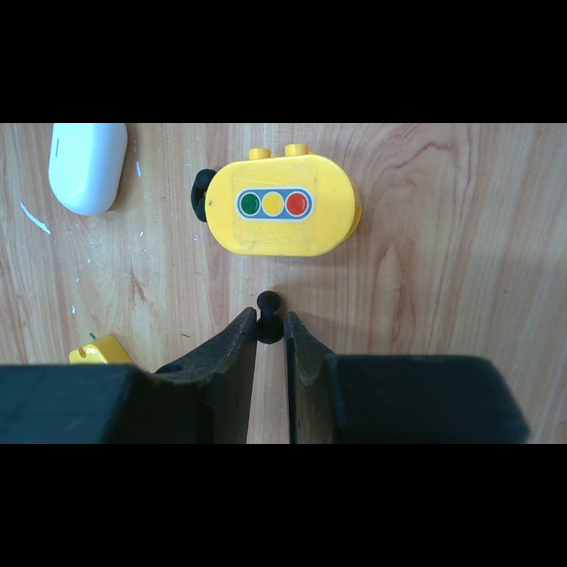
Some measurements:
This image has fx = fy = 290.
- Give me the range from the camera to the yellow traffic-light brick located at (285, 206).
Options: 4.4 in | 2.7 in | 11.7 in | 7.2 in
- 4.4 in
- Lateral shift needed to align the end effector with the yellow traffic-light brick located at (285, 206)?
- right: 0.3 in
